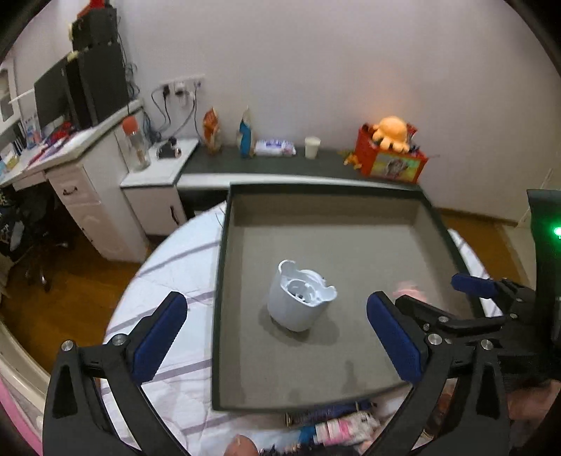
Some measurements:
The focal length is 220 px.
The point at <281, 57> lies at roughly 73.4 cm from the camera.
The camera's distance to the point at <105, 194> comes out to 70.4 cm.
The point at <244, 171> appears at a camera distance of 90.2 cm.
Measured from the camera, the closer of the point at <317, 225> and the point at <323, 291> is the point at <323, 291>.
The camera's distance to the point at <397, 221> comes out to 29.4 cm.
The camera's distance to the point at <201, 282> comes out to 22.8 cm.
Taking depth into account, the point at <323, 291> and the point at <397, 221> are 19.5 cm apart.
